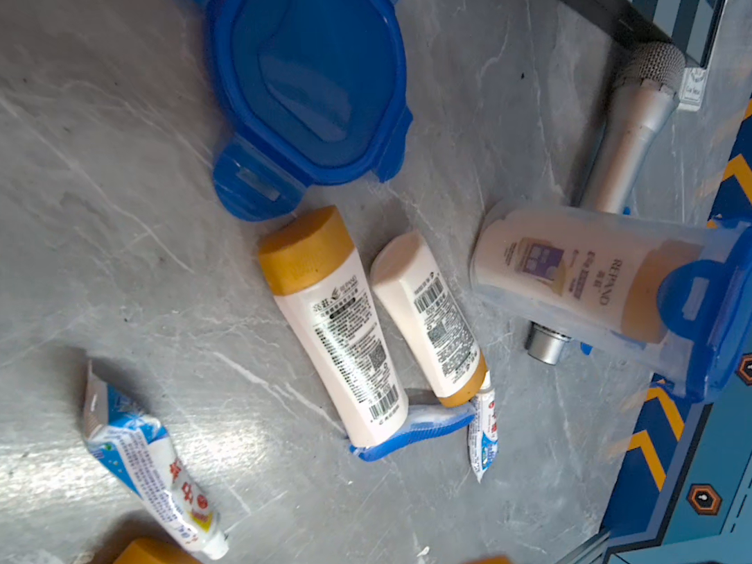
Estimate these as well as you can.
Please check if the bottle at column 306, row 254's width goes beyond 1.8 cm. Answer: yep
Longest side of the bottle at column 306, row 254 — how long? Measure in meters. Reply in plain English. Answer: The longest side of the bottle at column 306, row 254 is approximately 0.116 m.
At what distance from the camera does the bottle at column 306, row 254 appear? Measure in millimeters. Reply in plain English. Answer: The bottle at column 306, row 254 lies at roughly 190 mm from the camera.
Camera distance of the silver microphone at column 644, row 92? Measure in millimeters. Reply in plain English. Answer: In this image, the depth of the silver microphone at column 644, row 92 is roughly 333 mm.
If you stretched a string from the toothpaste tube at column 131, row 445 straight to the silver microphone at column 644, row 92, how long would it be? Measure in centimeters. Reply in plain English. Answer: Straight-line distance, the toothpaste tube at column 131, row 445 to the silver microphone at column 644, row 92: 37.0 cm.
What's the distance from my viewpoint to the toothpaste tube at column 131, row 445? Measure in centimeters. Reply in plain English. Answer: The distance between the lens and the toothpaste tube at column 131, row 445 is 17.4 cm.
